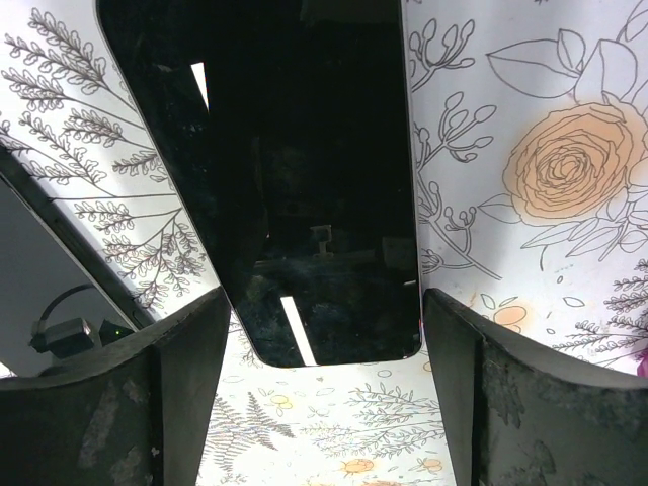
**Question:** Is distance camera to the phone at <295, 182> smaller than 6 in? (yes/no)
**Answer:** yes

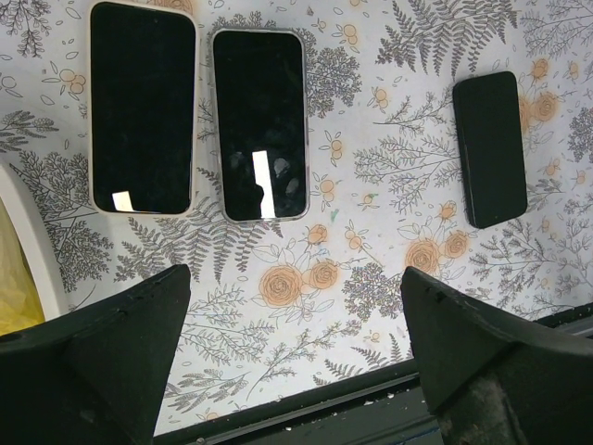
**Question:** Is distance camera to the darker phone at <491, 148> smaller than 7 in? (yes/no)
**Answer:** no

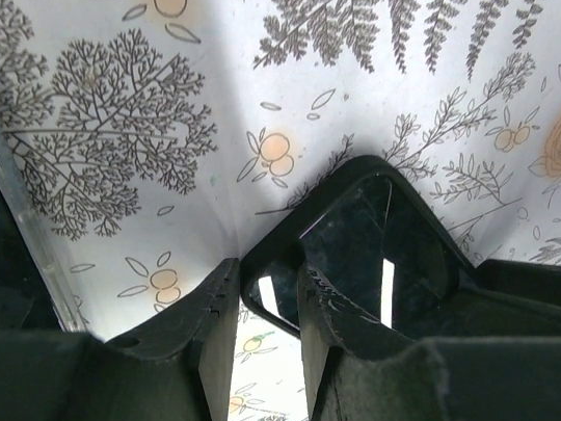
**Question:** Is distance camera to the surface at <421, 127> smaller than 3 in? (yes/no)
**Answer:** no

